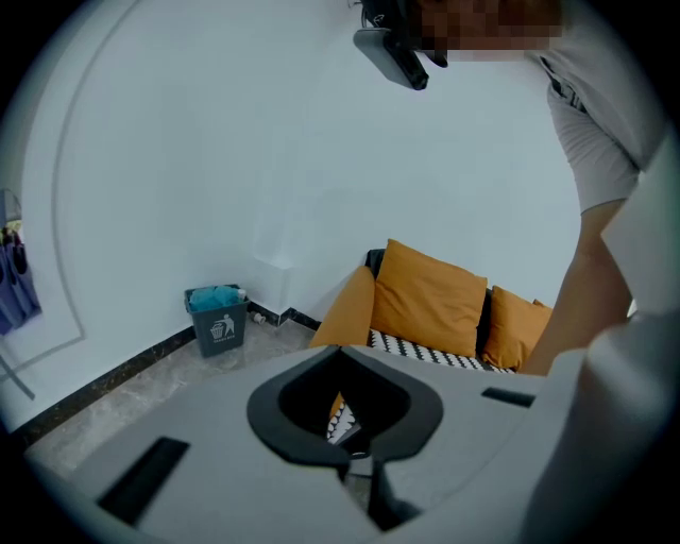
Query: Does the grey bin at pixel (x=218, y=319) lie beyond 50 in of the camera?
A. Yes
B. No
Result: B
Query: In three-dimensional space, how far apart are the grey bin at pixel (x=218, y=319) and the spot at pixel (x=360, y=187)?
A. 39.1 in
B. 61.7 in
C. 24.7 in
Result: A
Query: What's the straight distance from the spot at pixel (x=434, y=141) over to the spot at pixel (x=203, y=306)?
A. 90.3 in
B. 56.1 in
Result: B
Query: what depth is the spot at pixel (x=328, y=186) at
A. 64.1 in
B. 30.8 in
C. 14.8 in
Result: B
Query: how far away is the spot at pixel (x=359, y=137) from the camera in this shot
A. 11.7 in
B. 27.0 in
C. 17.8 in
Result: B
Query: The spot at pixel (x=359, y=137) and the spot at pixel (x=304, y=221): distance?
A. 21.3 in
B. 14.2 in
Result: A
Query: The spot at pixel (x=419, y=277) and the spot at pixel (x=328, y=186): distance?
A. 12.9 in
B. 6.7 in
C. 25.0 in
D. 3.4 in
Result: C
